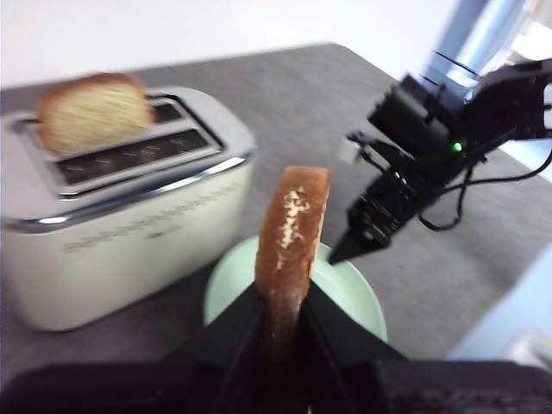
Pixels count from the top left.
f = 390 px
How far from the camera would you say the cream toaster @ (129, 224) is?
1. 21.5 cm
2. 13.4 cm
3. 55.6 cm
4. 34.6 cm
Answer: 4. 34.6 cm
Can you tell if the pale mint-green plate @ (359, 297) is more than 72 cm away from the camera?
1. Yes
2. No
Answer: 2. No
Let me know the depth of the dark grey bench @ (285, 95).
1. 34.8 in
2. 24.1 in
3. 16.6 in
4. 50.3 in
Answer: 1. 34.8 in
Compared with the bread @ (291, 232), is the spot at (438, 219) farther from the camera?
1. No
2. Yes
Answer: 2. Yes
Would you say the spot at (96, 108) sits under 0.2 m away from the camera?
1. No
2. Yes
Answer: 1. No
